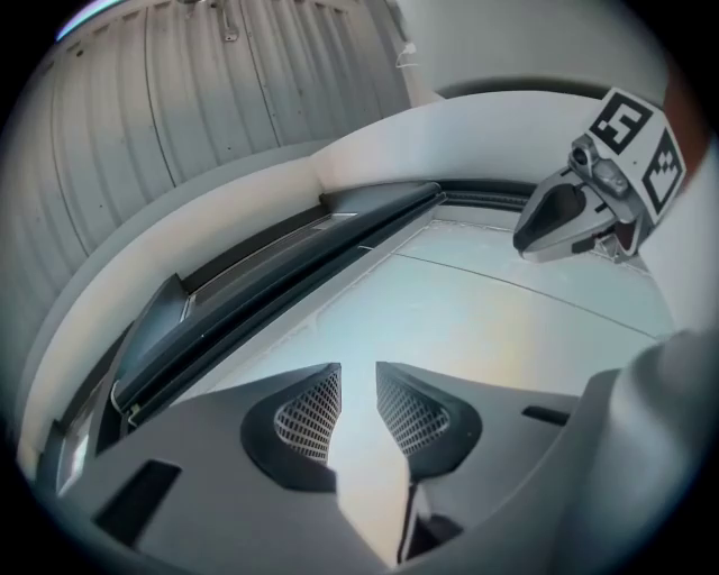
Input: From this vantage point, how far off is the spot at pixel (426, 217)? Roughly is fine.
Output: I'd say 44 centimeters.
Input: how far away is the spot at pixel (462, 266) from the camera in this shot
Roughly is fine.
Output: Around 28 centimeters.
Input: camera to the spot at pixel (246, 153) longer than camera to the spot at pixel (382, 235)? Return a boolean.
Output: true
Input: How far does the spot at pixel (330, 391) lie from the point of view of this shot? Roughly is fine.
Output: It's about 10 centimeters away.
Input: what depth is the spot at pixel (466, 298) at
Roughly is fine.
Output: Somewhere near 22 centimeters.
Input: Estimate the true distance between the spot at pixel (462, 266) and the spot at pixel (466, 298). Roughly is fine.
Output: Close to 8 centimeters.
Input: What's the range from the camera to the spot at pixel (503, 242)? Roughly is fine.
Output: Close to 31 centimeters.
